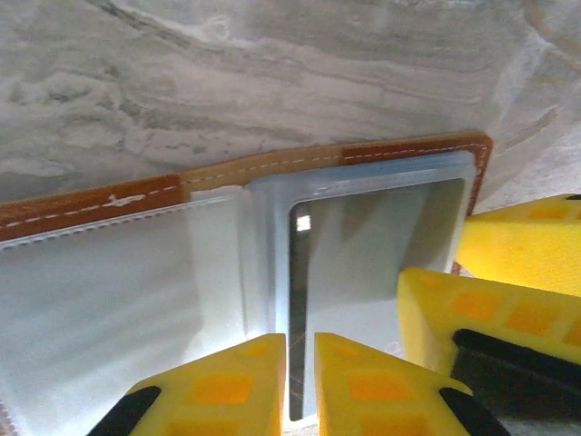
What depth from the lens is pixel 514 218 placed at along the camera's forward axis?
114mm

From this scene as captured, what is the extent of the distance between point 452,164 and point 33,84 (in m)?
0.103

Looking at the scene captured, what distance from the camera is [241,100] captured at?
81 millimetres

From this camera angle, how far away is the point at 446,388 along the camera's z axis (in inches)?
2.46

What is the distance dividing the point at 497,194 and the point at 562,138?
0.034m

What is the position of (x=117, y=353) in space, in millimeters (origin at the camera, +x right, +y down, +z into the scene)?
(-46, 35, 91)

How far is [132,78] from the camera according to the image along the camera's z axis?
0.071 meters

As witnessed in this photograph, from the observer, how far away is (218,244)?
91 millimetres

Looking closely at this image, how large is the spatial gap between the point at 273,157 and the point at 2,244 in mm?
60

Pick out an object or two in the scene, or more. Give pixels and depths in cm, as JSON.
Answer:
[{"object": "black credit card", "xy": [298, 300], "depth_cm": 10.0}]

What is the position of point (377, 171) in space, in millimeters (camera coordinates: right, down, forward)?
(22, -13, 96)

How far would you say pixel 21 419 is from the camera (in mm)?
87

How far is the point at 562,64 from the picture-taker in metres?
0.119

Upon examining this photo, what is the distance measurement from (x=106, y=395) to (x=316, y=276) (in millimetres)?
65

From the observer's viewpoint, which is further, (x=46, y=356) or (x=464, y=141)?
(x=464, y=141)

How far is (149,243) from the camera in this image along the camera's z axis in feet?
0.272

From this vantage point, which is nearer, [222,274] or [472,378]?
[472,378]

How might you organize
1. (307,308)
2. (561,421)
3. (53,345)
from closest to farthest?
(561,421) → (53,345) → (307,308)
